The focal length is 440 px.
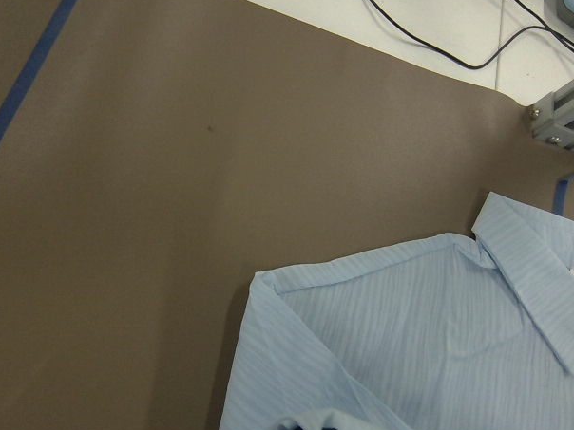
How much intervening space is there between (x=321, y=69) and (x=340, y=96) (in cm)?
2.6

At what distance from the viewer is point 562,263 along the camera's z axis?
1.094ft

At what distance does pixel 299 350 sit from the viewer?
268mm

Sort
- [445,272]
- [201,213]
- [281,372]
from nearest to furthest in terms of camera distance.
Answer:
[281,372], [201,213], [445,272]

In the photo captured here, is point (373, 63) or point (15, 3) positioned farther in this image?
point (373, 63)

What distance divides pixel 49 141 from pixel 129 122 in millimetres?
49

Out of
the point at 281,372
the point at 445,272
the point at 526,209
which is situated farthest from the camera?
the point at 526,209

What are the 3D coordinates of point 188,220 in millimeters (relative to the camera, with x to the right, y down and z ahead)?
(-62, 4, 279)

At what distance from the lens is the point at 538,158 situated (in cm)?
36.3

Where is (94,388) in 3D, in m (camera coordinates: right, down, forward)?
(-0.104, 0.094, 0.238)

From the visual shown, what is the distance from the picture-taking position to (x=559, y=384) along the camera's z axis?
305 millimetres

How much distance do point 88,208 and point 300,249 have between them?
13.4 centimetres

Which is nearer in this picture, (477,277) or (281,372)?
(281,372)

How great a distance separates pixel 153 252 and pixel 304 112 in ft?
0.484

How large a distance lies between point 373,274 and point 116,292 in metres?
0.162

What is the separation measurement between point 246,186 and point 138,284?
0.093 m

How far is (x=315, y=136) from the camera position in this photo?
0.321 m

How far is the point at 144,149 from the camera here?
287mm

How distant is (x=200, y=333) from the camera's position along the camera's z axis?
0.852 feet

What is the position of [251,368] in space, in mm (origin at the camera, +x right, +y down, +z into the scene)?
(-21, 90, 257)

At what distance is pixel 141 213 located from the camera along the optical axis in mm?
274

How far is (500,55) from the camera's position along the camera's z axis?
0.539 meters
